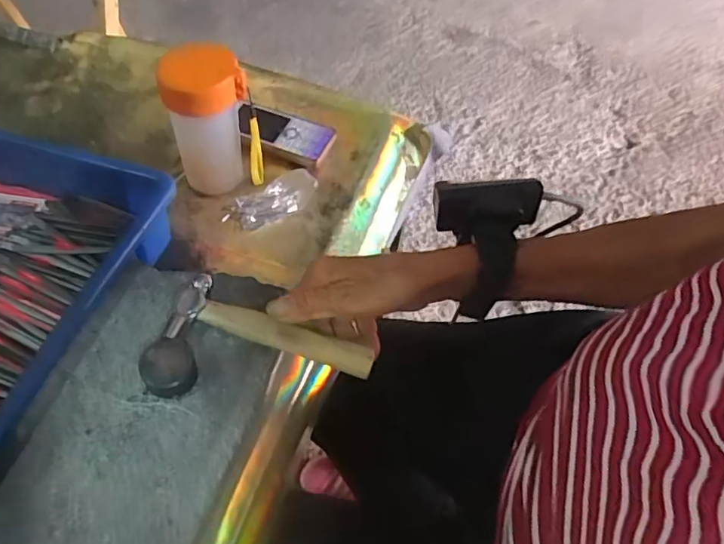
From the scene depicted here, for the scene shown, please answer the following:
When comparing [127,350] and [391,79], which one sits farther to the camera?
[391,79]

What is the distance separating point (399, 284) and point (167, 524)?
21.1cm

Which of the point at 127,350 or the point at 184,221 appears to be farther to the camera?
the point at 184,221

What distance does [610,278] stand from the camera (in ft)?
1.241

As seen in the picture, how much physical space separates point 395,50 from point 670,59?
2.364 feet

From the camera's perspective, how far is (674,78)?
1608 mm

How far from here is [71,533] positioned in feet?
0.972

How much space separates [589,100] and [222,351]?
4.702 feet

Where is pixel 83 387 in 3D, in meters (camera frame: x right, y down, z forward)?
(-0.199, 0.082, 0.356)

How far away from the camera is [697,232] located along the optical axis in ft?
1.220

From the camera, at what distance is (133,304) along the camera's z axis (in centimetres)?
40.2

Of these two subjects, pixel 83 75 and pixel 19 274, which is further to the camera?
pixel 83 75

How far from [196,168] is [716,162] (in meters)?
1.330

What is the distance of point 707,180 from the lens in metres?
1.392

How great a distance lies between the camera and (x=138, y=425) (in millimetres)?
343

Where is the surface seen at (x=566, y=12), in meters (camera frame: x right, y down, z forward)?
(0.572, -0.748, 1.774)

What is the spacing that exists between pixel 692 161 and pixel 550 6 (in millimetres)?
673

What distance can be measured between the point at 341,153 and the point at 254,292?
0.235 m

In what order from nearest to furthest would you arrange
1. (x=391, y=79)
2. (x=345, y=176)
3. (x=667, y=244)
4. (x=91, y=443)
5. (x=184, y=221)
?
1. (x=91, y=443)
2. (x=667, y=244)
3. (x=184, y=221)
4. (x=345, y=176)
5. (x=391, y=79)

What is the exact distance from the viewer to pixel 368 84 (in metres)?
1.572

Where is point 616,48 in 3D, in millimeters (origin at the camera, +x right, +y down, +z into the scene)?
(674, -601, 1679)

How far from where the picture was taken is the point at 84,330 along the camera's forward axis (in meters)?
0.383

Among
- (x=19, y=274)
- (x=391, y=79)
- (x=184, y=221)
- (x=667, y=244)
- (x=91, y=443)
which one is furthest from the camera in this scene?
(x=391, y=79)
